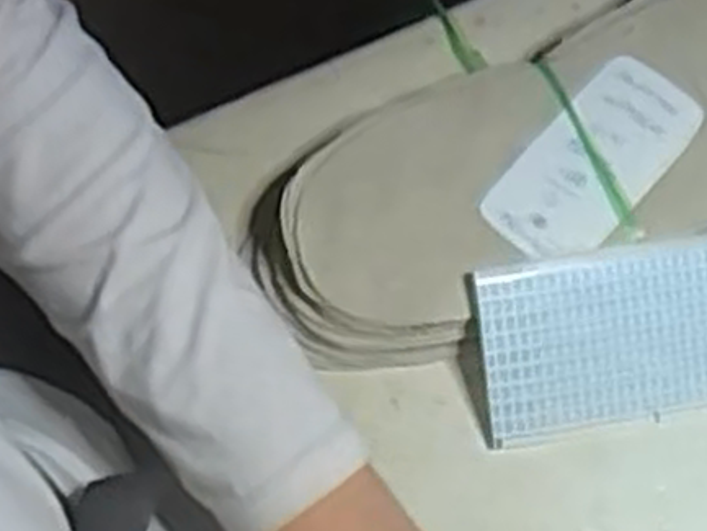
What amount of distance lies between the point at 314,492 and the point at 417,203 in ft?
0.50

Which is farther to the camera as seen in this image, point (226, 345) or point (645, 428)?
point (645, 428)

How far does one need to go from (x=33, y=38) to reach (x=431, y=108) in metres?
0.19

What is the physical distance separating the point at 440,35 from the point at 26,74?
0.24m

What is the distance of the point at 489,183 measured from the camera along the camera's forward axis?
507 mm

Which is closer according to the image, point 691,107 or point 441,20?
point 691,107

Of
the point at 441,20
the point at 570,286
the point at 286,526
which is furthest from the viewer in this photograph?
the point at 441,20

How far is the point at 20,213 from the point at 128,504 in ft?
0.33

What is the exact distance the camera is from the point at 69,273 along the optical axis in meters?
0.41

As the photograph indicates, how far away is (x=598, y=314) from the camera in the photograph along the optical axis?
19.26 inches

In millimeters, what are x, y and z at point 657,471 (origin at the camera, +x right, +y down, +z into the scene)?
(126, 86, 496)

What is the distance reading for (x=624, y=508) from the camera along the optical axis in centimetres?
48.3

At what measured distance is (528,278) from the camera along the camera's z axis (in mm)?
488

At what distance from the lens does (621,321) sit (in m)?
0.49

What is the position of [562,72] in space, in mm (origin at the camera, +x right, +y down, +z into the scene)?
(93, -86, 531)

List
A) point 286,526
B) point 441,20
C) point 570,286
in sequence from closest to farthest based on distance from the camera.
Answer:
point 286,526 → point 570,286 → point 441,20

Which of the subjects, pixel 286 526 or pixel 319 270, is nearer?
pixel 286 526

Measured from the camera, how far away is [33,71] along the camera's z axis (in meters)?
0.41

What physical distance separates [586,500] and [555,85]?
180mm

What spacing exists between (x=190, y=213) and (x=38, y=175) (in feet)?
0.17

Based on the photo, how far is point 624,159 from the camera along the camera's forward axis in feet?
1.67

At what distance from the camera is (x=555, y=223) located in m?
0.51

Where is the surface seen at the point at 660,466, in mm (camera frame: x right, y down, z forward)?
(128, 84, 498)
